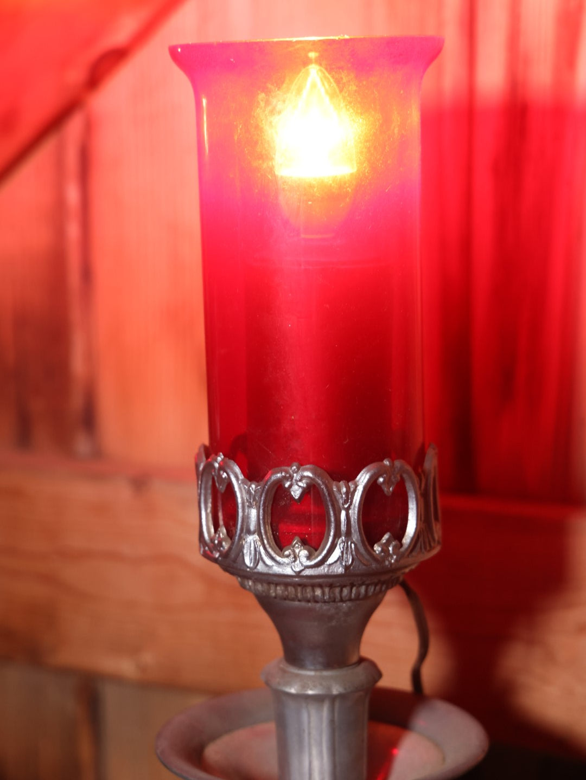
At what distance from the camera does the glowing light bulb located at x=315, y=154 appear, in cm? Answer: about 60.8 cm
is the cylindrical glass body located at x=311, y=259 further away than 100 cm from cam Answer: no
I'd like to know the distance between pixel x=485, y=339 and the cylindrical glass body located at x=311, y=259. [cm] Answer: about 18.4 cm
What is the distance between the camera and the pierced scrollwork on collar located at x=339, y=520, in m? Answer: about 0.606 m
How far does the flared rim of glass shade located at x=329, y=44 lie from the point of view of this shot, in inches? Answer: about 23.6 in
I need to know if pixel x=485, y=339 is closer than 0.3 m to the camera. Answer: no
